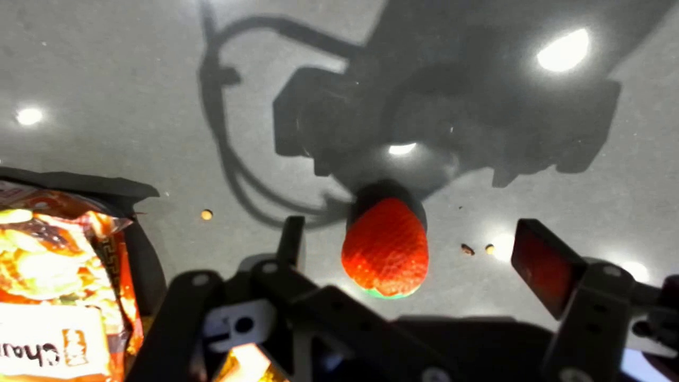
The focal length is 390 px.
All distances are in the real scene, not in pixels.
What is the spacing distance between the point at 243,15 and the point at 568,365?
0.185 metres

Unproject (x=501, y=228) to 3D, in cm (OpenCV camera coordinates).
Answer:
(9.1, 2.1, 21.8)

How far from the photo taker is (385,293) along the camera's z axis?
0.190 m

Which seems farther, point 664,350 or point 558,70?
point 558,70

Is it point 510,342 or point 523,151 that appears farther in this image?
point 523,151

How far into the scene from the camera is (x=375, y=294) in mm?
194

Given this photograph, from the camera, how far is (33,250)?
206mm

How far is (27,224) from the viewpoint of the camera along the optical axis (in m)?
0.198

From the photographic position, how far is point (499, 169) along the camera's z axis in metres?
0.205

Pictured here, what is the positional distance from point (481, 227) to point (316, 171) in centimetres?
9.8

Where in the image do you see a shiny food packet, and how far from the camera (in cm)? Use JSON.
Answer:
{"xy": [48, 265], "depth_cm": 20.9}

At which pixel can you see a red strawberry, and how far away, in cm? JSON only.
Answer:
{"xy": [386, 249], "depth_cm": 18.4}

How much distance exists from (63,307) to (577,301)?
249 mm

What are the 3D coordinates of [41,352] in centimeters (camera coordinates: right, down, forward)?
(-17.5, 9.4, 22.8)

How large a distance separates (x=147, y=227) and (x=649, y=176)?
0.918ft

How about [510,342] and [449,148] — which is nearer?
[510,342]

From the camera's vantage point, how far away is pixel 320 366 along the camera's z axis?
0.328ft

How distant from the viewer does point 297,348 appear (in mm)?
96

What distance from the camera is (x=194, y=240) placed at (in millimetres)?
238
